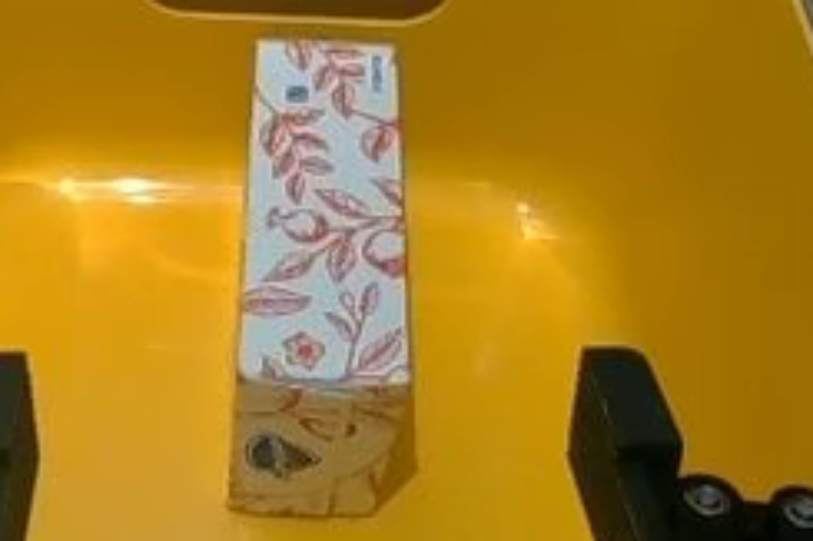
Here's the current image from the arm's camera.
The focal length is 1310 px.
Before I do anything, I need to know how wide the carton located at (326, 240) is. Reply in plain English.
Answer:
The carton located at (326, 240): about 3.5 centimetres.
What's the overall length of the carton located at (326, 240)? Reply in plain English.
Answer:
My estimate is 11.3 centimetres.
